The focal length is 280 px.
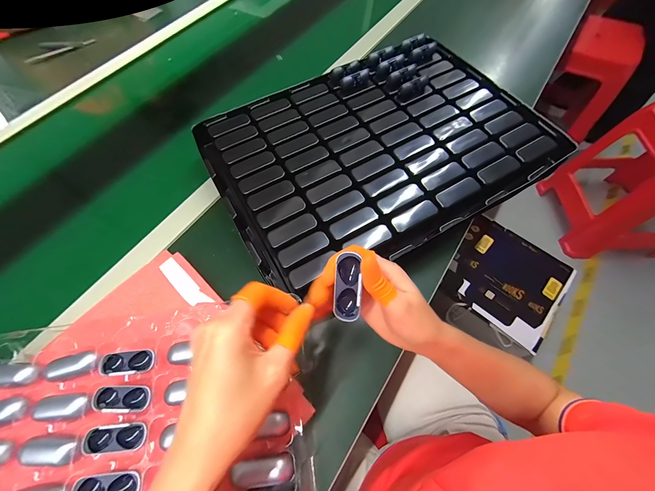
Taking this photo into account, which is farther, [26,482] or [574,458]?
[26,482]

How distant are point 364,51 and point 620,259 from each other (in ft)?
4.599

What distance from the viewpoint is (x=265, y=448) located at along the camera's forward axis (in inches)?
10.59

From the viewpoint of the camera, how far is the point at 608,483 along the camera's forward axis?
192 millimetres

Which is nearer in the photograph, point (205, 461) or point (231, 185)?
point (205, 461)

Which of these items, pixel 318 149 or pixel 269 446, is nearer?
pixel 269 446

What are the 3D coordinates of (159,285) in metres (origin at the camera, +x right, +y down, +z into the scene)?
(-0.218, 0.052, 0.362)

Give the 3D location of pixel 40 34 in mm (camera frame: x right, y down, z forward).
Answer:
(-760, -561, 738)

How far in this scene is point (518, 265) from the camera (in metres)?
1.005

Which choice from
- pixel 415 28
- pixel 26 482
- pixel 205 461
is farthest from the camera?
pixel 415 28

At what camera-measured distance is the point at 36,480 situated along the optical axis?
26.3 cm

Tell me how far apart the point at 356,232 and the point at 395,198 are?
0.070 meters

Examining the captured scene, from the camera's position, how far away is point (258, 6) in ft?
2.682

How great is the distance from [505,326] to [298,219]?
0.836 metres

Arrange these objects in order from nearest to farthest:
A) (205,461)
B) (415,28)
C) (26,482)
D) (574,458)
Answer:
(205,461) < (574,458) < (26,482) < (415,28)

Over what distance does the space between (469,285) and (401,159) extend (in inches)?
27.59

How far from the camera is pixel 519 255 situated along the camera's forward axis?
39.78 inches

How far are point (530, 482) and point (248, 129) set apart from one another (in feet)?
1.655

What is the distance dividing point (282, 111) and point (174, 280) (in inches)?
11.90

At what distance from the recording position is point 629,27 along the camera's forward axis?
1086mm

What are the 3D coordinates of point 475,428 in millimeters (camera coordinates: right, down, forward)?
(238, 294, 448)

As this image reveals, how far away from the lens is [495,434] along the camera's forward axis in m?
0.444

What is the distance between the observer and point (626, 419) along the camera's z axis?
0.242 metres
